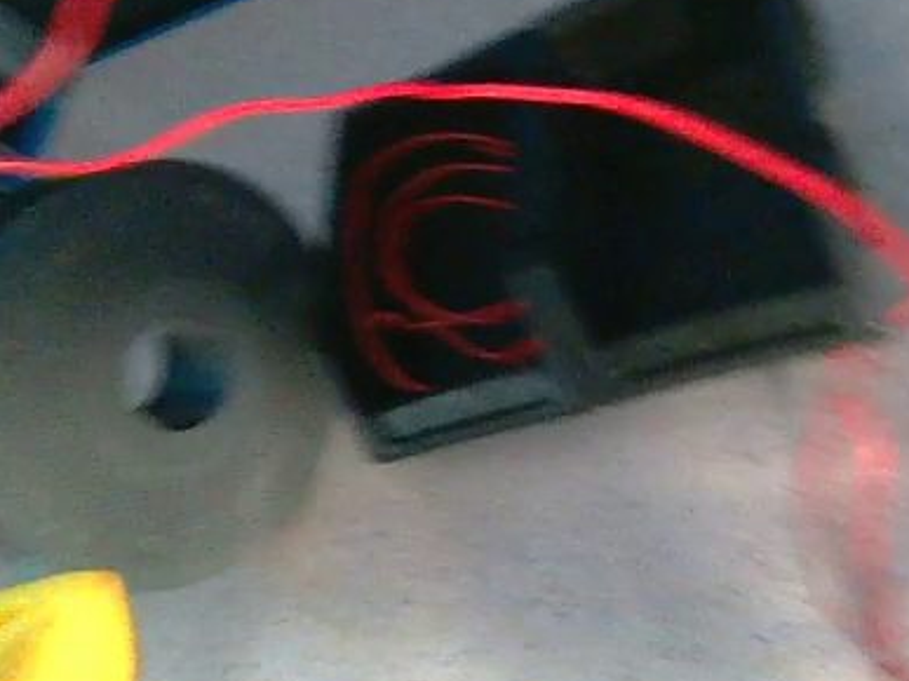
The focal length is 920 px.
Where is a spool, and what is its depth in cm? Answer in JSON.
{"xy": [102, 374], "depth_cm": 39.4}
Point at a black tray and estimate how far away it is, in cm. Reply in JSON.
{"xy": [665, 196], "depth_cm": 44.2}
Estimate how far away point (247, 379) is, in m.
0.456
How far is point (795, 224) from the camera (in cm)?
39.7
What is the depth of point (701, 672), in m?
0.343
